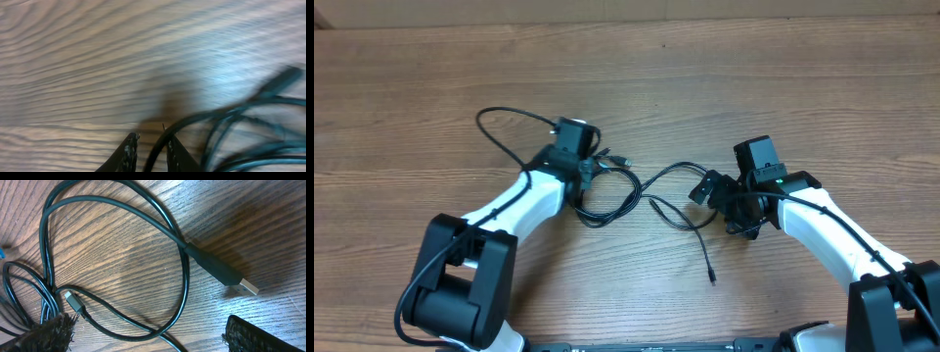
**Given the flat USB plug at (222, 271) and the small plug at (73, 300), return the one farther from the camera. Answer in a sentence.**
Looking at the flat USB plug at (222, 271) and the small plug at (73, 300), the one further back is the small plug.

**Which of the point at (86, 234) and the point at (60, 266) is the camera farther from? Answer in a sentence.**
When the point at (86, 234) and the point at (60, 266) are compared by camera distance, the farther is the point at (60, 266).

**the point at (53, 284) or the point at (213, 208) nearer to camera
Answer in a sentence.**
Of the point at (213, 208) and the point at (53, 284), the one nearer the lens is the point at (213, 208).

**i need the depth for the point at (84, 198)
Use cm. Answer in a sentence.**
From the lens, the point at (84, 198) is about 12.0 centimeters away.

